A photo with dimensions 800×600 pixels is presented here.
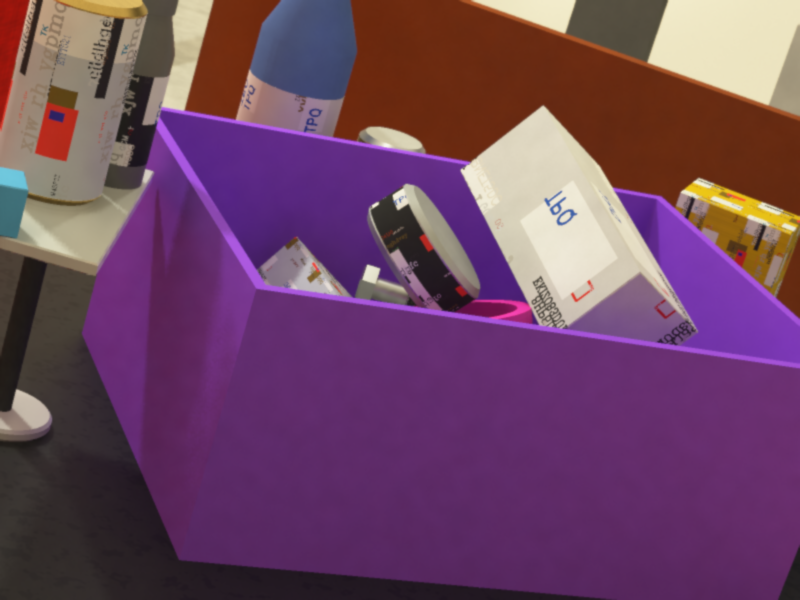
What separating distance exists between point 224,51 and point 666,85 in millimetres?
448

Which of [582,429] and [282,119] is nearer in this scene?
[582,429]

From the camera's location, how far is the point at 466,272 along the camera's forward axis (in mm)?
1320

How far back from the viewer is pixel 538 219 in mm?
1357

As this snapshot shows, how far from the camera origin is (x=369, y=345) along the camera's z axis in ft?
3.846

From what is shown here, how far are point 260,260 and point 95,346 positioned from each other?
0.430ft

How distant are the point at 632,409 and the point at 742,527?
0.126 meters

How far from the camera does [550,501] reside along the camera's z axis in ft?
4.124

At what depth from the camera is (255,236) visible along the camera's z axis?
1451 millimetres

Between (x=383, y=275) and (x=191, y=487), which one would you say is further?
(x=383, y=275)

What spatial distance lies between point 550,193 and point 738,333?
0.168 metres

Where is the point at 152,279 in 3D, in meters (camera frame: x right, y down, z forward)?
(-0.154, -0.013, 1.313)

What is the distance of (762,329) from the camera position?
1.391 metres

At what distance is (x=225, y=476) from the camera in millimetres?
1178

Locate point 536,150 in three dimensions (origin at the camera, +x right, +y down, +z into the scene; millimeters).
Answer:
(90, -99, 1394)

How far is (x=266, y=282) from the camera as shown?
4.643 ft

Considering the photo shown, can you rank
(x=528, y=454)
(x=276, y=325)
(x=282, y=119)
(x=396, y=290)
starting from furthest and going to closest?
(x=282, y=119) > (x=396, y=290) > (x=528, y=454) > (x=276, y=325)
